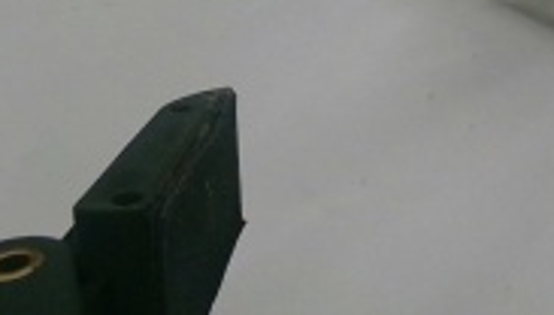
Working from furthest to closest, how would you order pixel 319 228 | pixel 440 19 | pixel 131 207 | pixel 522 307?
pixel 440 19
pixel 319 228
pixel 522 307
pixel 131 207

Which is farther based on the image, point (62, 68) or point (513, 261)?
point (62, 68)

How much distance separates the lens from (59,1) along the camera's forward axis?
0.312 m

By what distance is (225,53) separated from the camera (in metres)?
0.281

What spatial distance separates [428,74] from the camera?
268mm

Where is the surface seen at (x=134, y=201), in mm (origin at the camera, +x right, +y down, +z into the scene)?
(-16, 5, 77)

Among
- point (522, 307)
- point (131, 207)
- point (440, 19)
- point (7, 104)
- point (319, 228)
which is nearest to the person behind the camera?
point (131, 207)

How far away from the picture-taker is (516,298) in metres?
0.195

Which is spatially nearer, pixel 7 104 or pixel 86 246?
pixel 86 246

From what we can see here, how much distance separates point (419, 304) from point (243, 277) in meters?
0.053

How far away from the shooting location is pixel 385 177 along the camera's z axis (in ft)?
0.753

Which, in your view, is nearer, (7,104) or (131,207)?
(131,207)

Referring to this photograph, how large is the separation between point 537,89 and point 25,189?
195 mm

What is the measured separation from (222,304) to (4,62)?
14.9cm

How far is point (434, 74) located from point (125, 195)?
0.211 metres

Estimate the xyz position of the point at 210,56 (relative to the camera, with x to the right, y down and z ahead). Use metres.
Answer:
(-0.027, -0.043, 0.280)

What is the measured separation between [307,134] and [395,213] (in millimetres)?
47

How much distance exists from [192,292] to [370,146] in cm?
16.2

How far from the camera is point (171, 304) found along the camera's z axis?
0.078m

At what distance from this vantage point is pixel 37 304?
0.068 meters

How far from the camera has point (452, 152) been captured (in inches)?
9.32

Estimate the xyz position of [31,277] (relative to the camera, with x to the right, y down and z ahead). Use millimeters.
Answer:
(-24, 12, 71)

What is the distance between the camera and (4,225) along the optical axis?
0.223 metres
